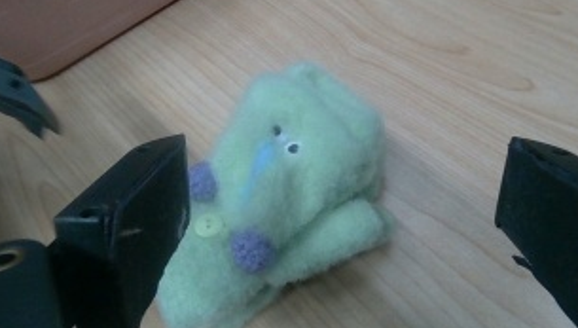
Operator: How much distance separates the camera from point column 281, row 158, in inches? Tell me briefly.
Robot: From the lens, point column 281, row 158 is about 6.5 inches away.
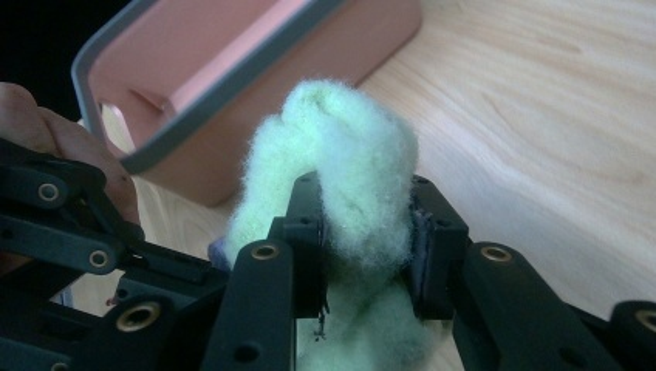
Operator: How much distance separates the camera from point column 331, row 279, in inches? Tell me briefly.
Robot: From the lens, point column 331, row 279 is about 3.3 inches away.
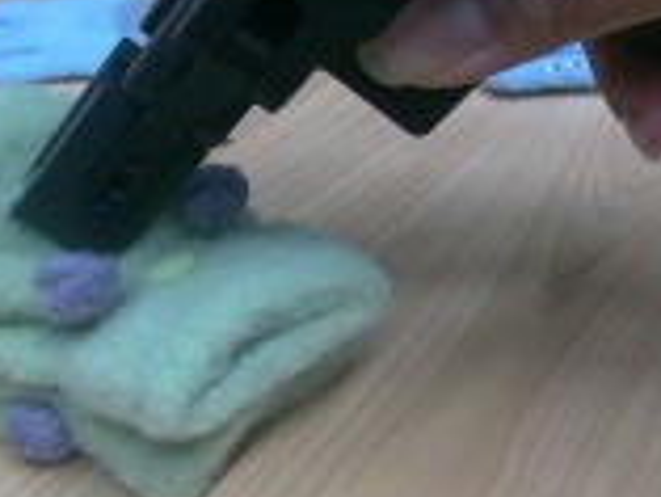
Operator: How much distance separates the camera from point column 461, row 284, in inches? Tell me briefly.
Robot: From the lens, point column 461, row 284 is about 9.0 inches away.
